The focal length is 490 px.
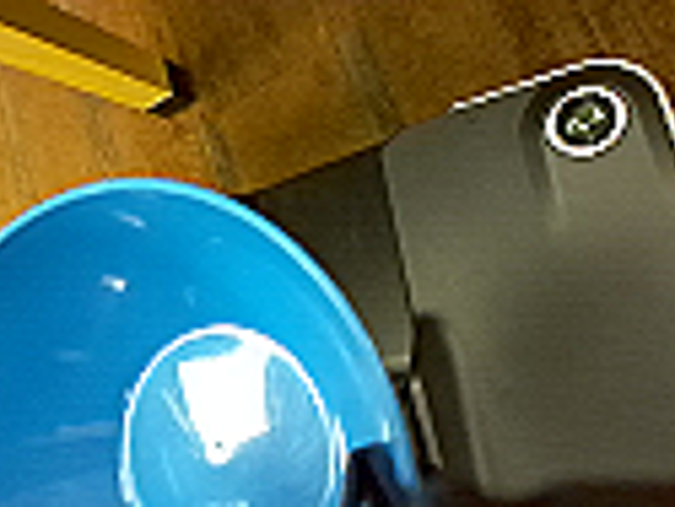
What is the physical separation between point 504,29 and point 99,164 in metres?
0.842

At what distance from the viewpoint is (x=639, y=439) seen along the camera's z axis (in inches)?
14.30

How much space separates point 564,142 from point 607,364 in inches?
6.88

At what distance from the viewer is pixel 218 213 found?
14.6 centimetres

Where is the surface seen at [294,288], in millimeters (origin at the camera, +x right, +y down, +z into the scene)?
(-14, 11, 156)

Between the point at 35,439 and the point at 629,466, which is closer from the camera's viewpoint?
the point at 35,439

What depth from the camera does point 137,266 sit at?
17.6cm

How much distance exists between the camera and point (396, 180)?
1.529 ft

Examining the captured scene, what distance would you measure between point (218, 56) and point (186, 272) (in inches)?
32.61

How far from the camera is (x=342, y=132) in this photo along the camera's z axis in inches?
31.16

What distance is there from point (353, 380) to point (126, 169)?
1.008m

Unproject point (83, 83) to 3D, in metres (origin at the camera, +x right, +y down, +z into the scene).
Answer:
(-0.406, -0.273, 0.760)

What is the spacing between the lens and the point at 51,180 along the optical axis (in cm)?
112.4

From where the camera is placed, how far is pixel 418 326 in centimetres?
44.0

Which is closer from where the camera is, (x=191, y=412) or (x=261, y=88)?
(x=191, y=412)

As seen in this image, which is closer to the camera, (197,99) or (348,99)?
(348,99)

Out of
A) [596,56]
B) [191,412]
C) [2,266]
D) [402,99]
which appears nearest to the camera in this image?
[2,266]

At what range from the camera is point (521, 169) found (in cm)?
41.8

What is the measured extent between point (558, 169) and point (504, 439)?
22.3 centimetres

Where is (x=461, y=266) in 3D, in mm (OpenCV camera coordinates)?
(108, 12, 432)

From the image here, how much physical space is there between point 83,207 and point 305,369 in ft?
0.309

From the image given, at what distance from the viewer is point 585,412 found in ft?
1.252

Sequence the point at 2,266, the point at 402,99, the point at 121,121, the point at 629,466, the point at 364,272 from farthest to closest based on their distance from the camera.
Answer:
the point at 121,121
the point at 402,99
the point at 364,272
the point at 629,466
the point at 2,266
